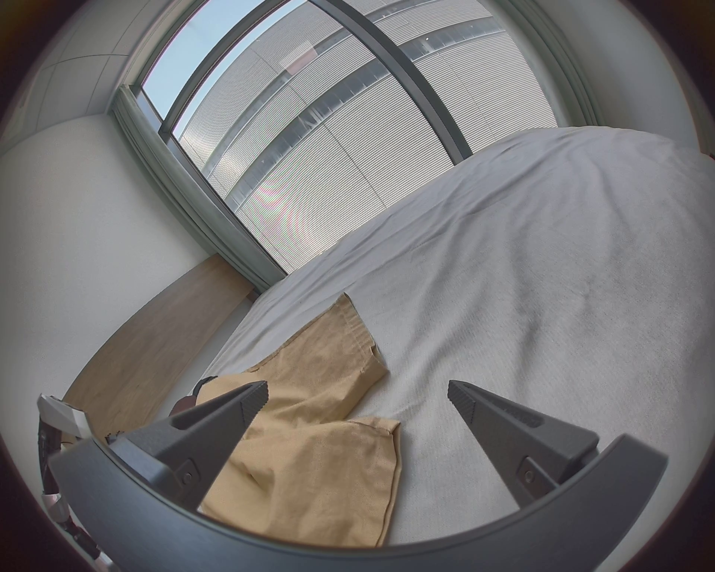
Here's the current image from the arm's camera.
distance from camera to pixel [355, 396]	18 cm
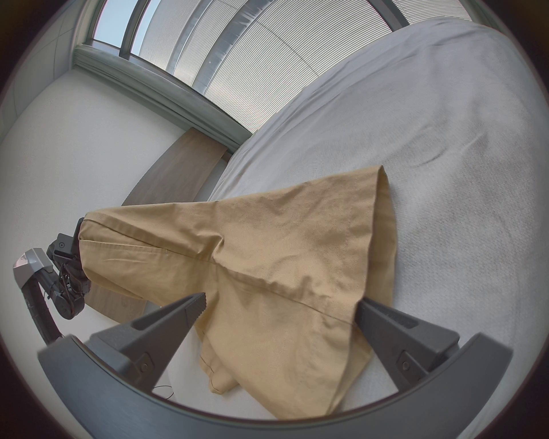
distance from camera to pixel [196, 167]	103 cm
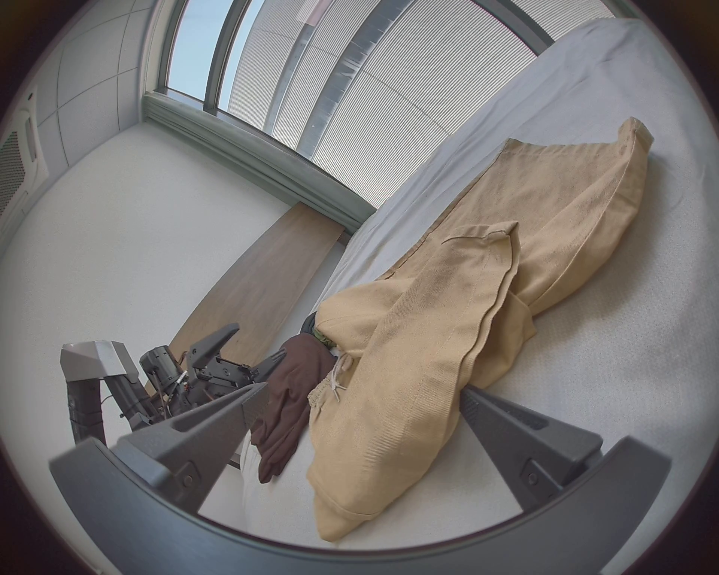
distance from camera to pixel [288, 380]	37 cm
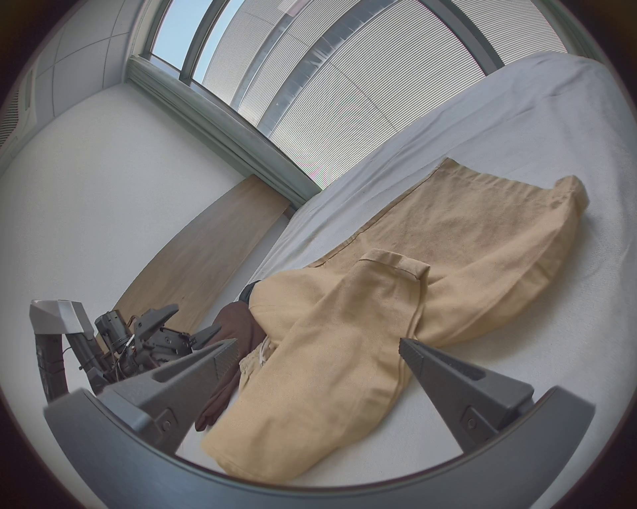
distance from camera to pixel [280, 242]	96 cm
